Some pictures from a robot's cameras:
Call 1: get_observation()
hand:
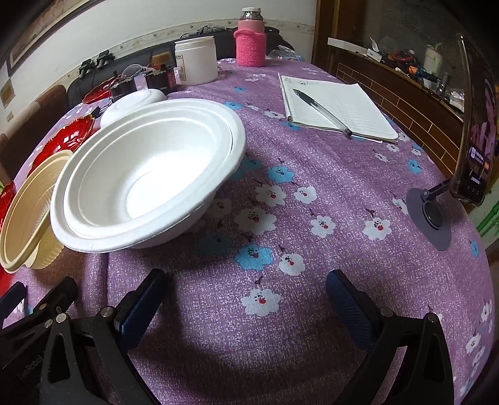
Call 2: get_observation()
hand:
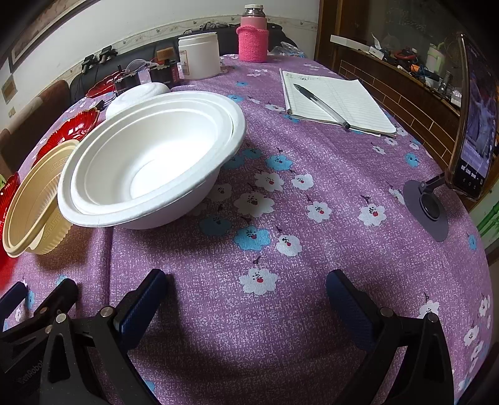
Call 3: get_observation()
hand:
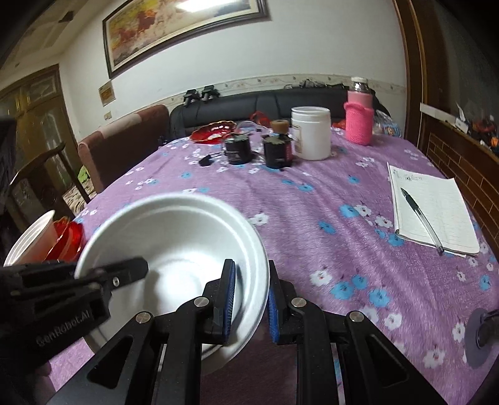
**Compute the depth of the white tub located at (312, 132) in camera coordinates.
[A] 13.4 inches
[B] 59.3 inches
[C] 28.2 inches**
[A]

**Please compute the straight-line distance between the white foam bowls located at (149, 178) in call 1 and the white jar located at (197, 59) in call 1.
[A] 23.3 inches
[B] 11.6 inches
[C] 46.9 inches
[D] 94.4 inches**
[B]

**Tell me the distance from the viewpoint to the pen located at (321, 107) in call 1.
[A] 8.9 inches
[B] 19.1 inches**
[A]

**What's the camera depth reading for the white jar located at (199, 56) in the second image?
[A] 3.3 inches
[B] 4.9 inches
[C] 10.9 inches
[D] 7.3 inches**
[C]

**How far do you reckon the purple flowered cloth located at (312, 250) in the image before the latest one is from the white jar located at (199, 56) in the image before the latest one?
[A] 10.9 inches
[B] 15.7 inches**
[B]

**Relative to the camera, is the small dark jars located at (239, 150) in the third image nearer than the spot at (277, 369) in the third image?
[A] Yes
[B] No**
[B]

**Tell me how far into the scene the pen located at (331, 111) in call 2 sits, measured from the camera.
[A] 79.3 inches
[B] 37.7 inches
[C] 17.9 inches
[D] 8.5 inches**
[D]

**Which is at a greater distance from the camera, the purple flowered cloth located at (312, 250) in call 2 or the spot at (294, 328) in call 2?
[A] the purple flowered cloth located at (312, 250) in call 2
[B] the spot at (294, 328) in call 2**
[A]

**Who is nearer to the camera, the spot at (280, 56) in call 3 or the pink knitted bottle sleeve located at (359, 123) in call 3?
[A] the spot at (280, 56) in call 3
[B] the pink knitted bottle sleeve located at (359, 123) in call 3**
[B]

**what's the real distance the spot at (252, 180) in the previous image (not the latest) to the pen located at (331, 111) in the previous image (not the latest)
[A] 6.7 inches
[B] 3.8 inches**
[A]

